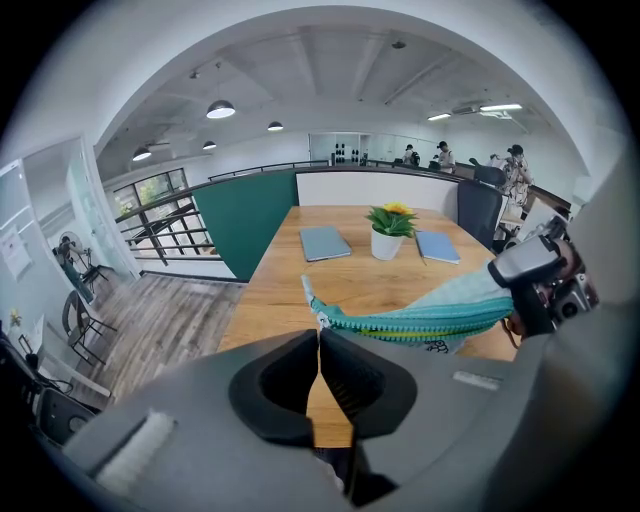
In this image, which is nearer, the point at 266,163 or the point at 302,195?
the point at 302,195

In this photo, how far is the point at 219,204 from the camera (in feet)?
2.72

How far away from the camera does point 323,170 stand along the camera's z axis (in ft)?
2.64

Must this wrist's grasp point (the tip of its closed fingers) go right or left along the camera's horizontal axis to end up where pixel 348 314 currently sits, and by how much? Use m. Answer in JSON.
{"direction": "right", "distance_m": 0.055}

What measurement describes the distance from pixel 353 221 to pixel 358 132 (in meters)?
5.09

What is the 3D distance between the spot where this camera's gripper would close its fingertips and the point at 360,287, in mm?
293

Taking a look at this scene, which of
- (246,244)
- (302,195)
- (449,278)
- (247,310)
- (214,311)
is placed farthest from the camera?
(214,311)

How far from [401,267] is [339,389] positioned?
16.90 inches

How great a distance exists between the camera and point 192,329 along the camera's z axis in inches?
39.29

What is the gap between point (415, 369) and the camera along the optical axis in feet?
0.17

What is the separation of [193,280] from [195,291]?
0.732ft

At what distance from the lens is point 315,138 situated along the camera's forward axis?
4.18 m

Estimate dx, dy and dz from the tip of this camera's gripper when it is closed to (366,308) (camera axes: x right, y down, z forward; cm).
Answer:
(9.9, 7.0, 22.2)

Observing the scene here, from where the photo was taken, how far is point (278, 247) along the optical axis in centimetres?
55.4

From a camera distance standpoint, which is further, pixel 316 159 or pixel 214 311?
pixel 316 159

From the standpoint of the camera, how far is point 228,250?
1.03 m

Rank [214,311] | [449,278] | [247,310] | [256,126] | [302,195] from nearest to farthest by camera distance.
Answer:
[247,310]
[449,278]
[302,195]
[214,311]
[256,126]

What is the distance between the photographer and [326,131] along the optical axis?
13.146 ft

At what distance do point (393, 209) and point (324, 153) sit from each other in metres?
5.18

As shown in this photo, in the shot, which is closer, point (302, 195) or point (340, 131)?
point (302, 195)

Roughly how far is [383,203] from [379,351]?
37.83 inches

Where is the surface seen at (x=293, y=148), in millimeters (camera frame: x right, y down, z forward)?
(-878, -3510, 4323)

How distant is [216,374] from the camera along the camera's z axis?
0.05 m

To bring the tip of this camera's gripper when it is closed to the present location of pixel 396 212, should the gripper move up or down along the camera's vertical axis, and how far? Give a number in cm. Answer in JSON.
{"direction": "up", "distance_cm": 17.8}

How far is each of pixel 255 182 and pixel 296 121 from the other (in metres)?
4.84

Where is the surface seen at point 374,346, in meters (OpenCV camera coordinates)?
(0.031, 0.052, 0.075)

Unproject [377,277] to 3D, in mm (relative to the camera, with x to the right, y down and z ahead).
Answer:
(161, 63, 408)
